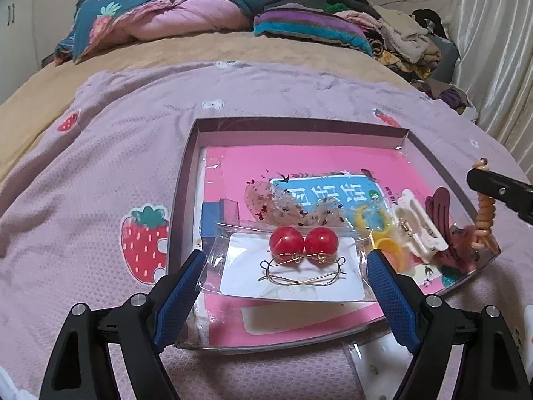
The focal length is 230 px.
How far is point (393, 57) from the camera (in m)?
1.342
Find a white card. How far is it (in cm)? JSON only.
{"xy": [247, 250], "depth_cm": 11.3}
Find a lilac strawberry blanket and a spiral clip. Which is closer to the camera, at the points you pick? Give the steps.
Lilac strawberry blanket: pixel (108, 160), depth ≈ 20.6 cm
Spiral clip: pixel (284, 259), depth ≈ 10.7 cm
Comparison: 10.7 < 20.6
Closer to the camera: spiral clip
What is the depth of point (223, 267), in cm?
10.6
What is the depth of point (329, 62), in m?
0.670
